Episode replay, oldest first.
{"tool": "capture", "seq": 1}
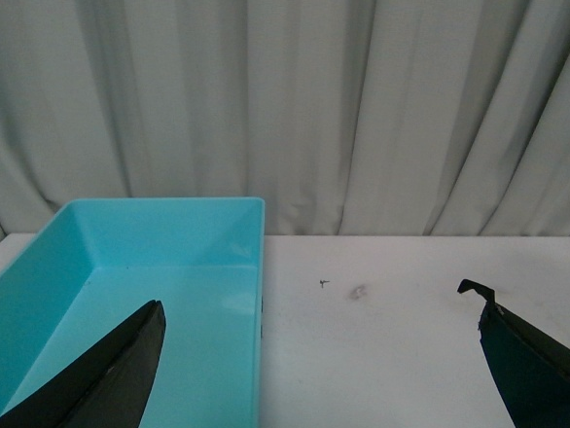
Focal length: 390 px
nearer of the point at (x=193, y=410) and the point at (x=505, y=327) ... point at (x=505, y=327)
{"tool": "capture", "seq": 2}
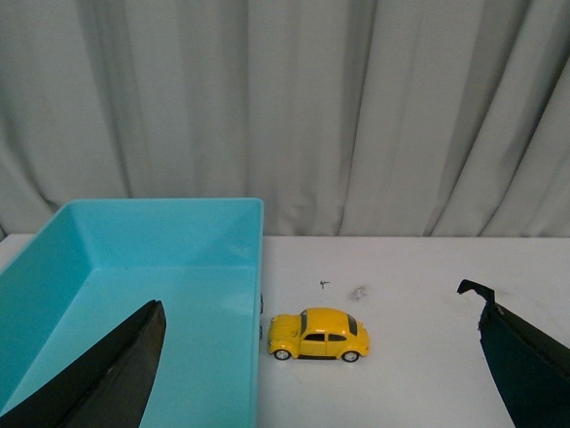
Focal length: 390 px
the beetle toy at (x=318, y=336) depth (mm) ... 381
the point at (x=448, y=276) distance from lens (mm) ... 518
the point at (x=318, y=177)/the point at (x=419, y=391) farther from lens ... point at (x=318, y=177)
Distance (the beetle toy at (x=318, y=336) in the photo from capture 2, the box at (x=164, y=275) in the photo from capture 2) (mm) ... 228
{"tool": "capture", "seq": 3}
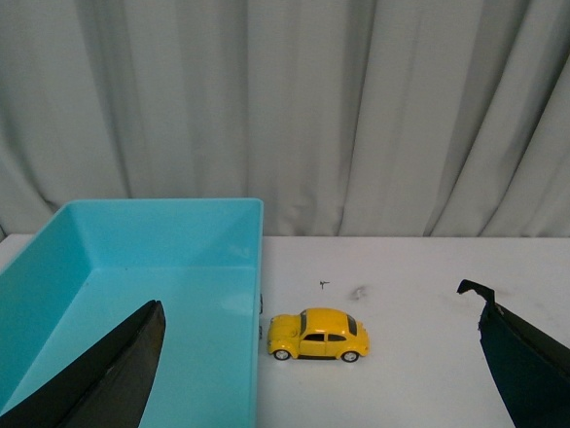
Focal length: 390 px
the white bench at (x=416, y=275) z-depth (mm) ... 519
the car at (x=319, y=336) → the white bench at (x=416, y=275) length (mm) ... 202
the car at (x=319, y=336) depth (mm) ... 380
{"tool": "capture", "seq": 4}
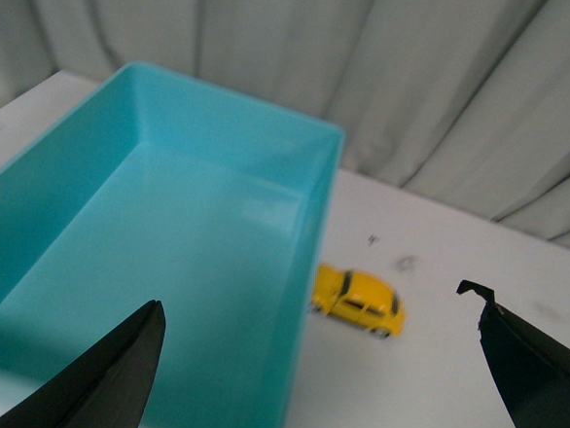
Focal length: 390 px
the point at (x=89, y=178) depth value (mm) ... 383
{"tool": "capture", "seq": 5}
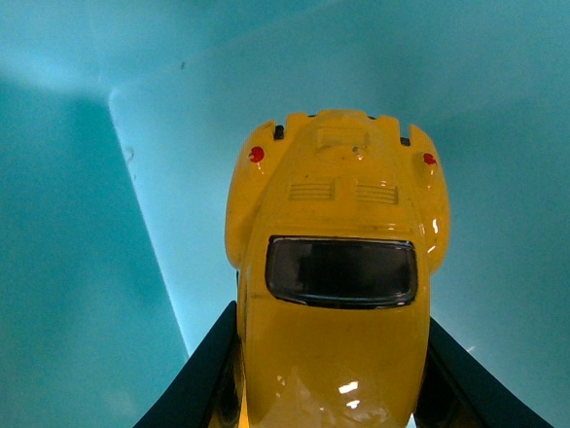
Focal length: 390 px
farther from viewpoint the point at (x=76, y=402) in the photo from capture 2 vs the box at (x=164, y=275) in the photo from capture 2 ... box at (x=164, y=275) in the photo from capture 2
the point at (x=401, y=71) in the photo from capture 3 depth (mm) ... 437
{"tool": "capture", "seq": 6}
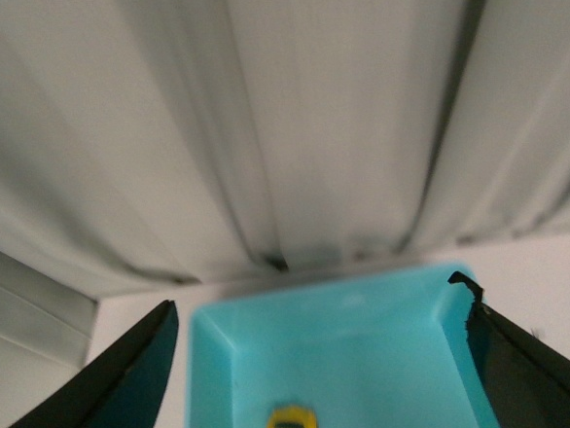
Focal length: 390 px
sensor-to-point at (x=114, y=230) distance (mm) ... 314
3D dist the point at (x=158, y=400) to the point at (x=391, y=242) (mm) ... 346
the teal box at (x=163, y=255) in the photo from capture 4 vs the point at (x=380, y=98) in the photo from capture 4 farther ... point at (x=380, y=98) in the photo from capture 4
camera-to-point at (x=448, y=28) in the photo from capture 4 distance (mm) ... 358
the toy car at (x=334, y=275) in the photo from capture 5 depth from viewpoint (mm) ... 67
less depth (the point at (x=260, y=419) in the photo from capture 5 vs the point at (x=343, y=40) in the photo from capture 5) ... point at (x=260, y=419) in the photo from capture 5
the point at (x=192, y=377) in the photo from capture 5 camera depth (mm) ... 67
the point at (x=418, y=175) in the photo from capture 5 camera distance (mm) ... 77
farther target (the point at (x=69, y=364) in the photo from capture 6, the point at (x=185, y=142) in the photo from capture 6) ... point at (x=69, y=364) in the photo from capture 6
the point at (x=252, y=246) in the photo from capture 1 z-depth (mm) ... 505
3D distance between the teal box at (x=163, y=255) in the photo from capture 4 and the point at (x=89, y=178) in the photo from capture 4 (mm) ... 109
